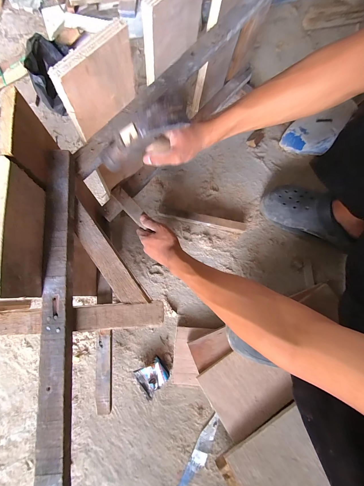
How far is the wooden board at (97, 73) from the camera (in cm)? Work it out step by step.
Edges: (55, 88), (127, 29)
Physical span ≈ 12.4 cm
Apparent span = √((127 - 55)² + (88 - 29)²) = 93 px
Focal length ≈ 210 px
Distance from the camera = focal length · physical span / apparent span = 210 · 12.4 / 93 = 28.0 cm
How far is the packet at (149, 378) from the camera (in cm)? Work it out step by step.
Edges: (134, 370), (152, 398)
Physical span ≈ 7.8 cm
Apparent span = √((152 - 134)² + (398 - 370)²) = 33 px
Distance from the camera = focal length · physical span / apparent span = 210 · 7.8 / 33 = 49.6 cm
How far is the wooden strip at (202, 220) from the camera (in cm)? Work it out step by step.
Edges: (159, 212), (245, 230)
Physical span ≈ 24.2 cm
Apparent span = √((245 - 159)² + (230 - 212)²) = 88 px
Distance from the camera = focal length · physical span / apparent span = 210 · 24.2 / 88 = 57.8 cm
